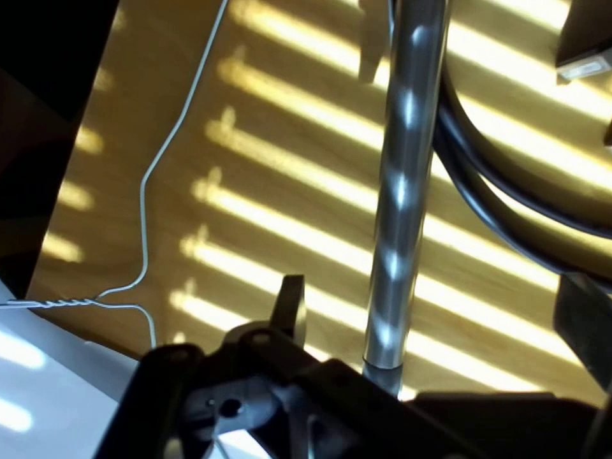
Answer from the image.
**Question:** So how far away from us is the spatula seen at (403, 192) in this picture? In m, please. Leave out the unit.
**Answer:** 0.193

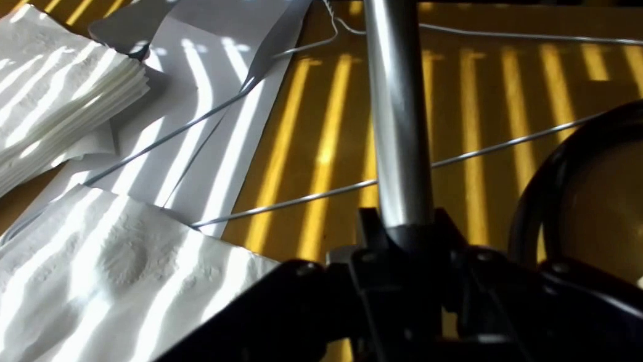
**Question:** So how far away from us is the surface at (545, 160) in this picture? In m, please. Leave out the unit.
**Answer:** 0.259

